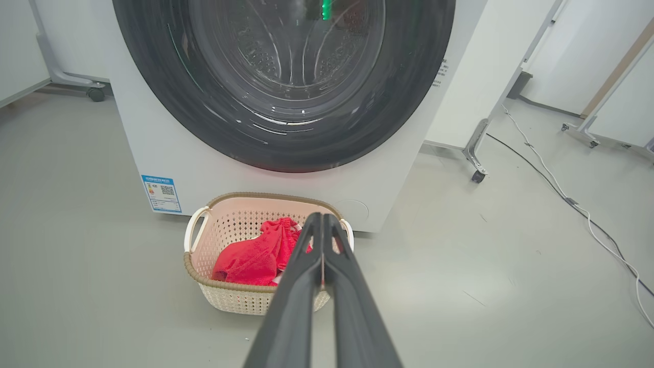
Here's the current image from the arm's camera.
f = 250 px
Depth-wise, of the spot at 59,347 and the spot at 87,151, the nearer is the spot at 59,347.
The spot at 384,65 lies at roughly 39 cm from the camera.
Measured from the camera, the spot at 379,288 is 57 cm away.
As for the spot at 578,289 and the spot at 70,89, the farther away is the spot at 70,89.
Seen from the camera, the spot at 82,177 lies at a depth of 66 cm.
